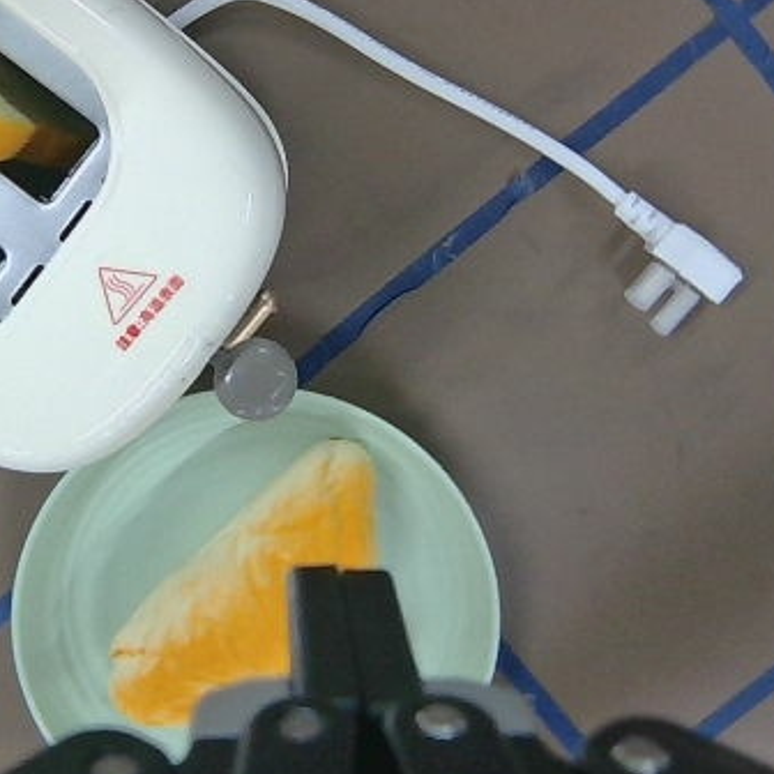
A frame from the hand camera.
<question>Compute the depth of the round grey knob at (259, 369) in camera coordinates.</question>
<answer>11.9 inches</answer>
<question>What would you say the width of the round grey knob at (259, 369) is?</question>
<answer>0.9 inches</answer>
